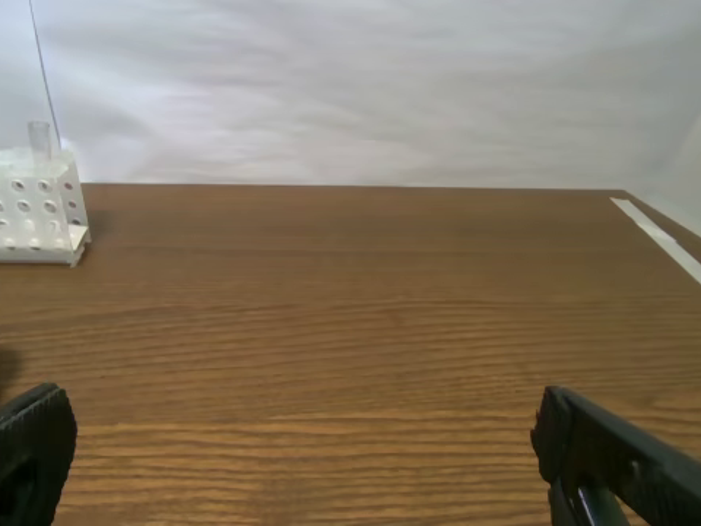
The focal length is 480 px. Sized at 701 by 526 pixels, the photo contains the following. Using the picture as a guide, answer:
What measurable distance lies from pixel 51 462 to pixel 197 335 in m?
0.285

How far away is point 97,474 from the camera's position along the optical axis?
0.255m

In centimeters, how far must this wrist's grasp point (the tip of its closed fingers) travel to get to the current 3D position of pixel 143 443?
22.6

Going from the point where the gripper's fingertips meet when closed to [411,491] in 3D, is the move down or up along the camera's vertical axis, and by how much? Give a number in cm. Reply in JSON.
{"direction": "down", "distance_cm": 9.9}

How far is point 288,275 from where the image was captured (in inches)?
17.74

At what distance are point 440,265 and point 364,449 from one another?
0.245 m

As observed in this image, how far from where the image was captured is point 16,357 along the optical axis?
0.320 metres

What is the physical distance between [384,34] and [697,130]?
18.17 inches

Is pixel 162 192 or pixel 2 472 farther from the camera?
pixel 162 192

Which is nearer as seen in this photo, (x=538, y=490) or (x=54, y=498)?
(x=54, y=498)

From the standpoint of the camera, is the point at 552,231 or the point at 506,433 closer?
the point at 506,433

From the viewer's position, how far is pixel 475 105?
2.067 feet

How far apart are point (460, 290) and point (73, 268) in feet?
1.189

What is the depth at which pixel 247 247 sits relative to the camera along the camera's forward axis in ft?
1.589

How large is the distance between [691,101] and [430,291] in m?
0.507

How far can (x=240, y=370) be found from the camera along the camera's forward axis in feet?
1.112

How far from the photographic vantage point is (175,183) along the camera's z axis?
1.974 ft

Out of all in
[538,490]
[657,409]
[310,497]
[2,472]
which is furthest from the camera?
[657,409]

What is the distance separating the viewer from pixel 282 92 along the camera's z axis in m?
0.572

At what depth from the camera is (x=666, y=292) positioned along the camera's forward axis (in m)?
0.499

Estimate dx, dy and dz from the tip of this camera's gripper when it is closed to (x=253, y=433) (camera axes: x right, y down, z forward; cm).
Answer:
(-5.1, 7.5, 19.5)

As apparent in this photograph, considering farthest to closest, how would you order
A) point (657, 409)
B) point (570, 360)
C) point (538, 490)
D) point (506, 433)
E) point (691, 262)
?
1. point (691, 262)
2. point (570, 360)
3. point (657, 409)
4. point (506, 433)
5. point (538, 490)

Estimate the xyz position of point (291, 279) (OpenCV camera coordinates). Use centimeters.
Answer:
(-5.6, 1.6, 44.4)

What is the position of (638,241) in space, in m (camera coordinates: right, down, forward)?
(0.336, -0.025, 0.595)

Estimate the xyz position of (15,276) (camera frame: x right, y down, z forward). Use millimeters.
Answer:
(-300, 12, 399)

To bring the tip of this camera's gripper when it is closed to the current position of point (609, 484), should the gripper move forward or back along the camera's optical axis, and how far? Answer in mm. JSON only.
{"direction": "back", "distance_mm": 19}

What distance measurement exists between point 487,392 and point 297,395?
0.446 feet
